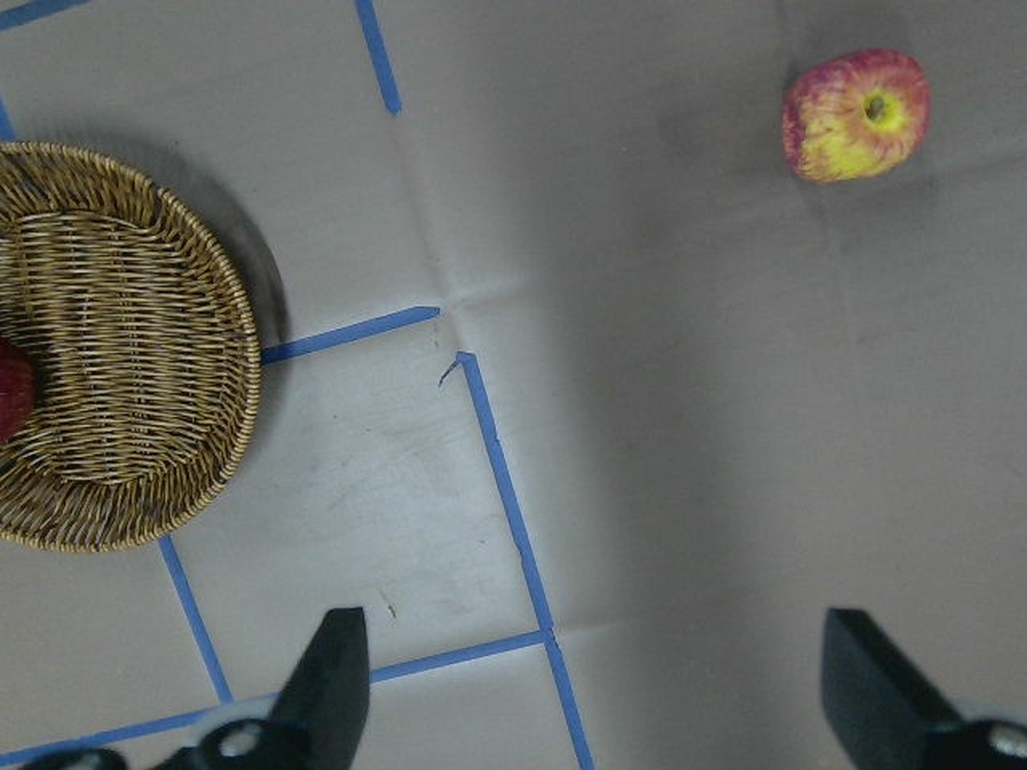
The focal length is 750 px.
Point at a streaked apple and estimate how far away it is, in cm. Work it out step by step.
Position in the image: (857, 111)
Edges: (849, 55), (864, 176)
Size in pixels = sqrt((864 - 849)^2 + (176 - 55)^2) = 122 px
True size: about 6.4 cm
Depth = focal length * true size / size in pixels = 750 * 6.4 / 122 = 39.3 cm
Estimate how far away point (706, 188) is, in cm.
46.0
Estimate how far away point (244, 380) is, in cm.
46.1
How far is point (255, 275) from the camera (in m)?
0.478
